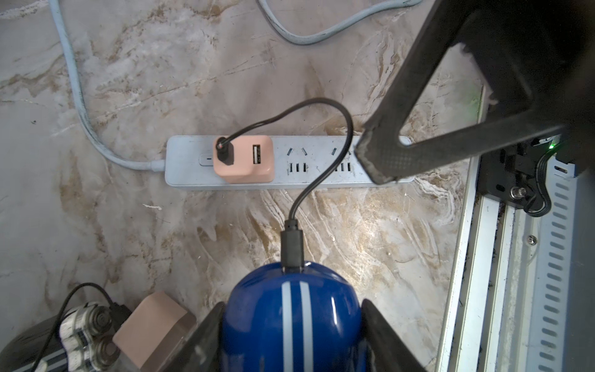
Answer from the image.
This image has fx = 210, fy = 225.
**Measure the straight-line distance from the salmon-pink USB charger block at (245, 157) to the loose tan charger block at (151, 324). Use inches. Just the number.**
5.6

**Depth reading at the grey three-headed shaver at (87, 332), in inches? Just the number.**
6.2

**Say how far the grey three-headed shaver at (87, 332) is from the pale grey-blue power strip at (189, 174). Use inches. Just the number.**
5.3

**Depth to the pale grey-blue power strip at (189, 174), please. Use inches. Just the number.**
7.0

**Which has the larger depth value, the salmon-pink USB charger block at (245, 157) or the loose tan charger block at (151, 324)?**
loose tan charger block

**How far is the surface at (423, 156) from where the picture was taken, in inches? Just the number.**
2.8

**Tell me the distance from the viewpoint to the surface at (199, 339). Use inches. Just the number.**
2.5

**Could you figure out which of the surface at (367, 161) and the surface at (220, 219) is farther away?**
surface at (220, 219)

